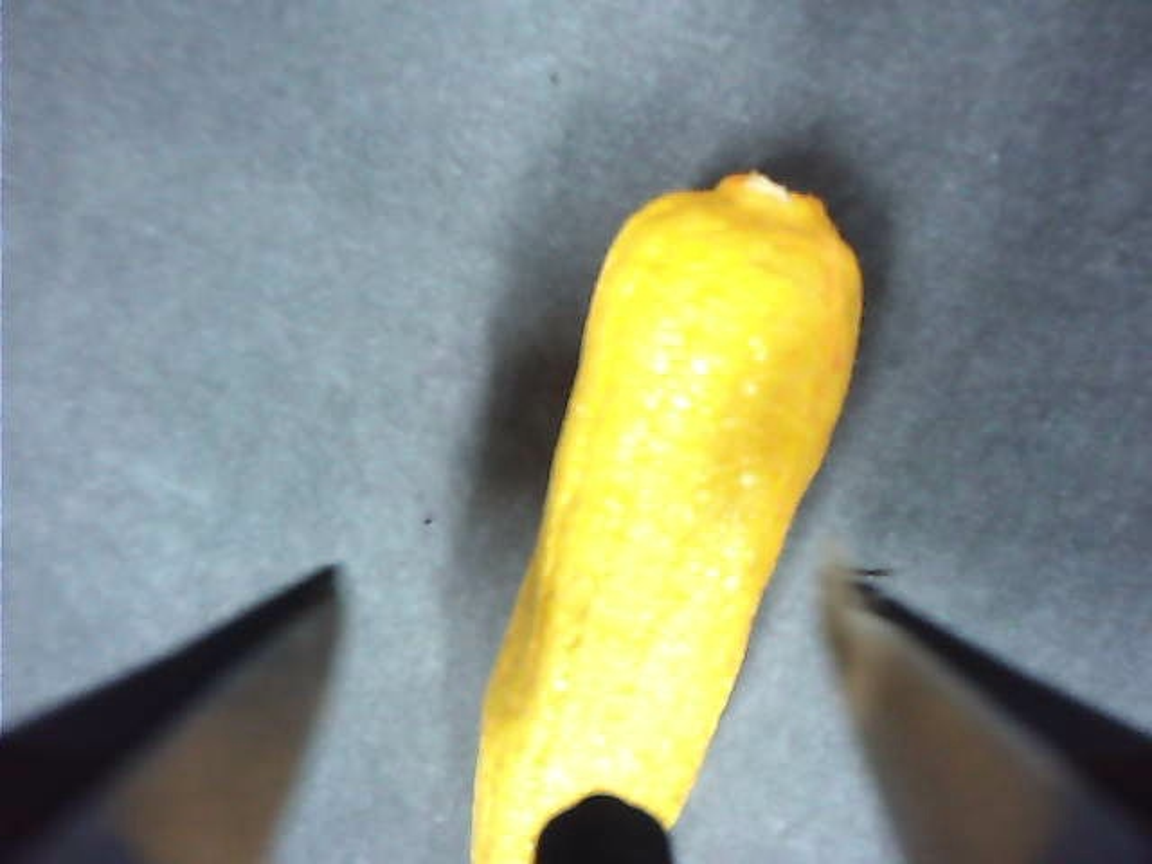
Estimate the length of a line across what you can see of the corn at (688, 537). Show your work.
Actual size ≈ 3.7 cm
Opposite edges: (547, 500), (777, 561)
Apparent size = √((777 - 547)² + (561 - 500)²) = 238 px
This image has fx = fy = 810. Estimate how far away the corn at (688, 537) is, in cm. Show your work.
Distance = focal length · actual size / apparent size = 810 · 3.7 / 238 = 12.6 cm
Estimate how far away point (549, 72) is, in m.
0.140
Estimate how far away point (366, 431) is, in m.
0.153
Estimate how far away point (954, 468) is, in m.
0.145
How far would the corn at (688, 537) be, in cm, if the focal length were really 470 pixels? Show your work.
Distance = focal length · actual size / apparent size = 470 · 3.7 / 238 = 7.3 cm
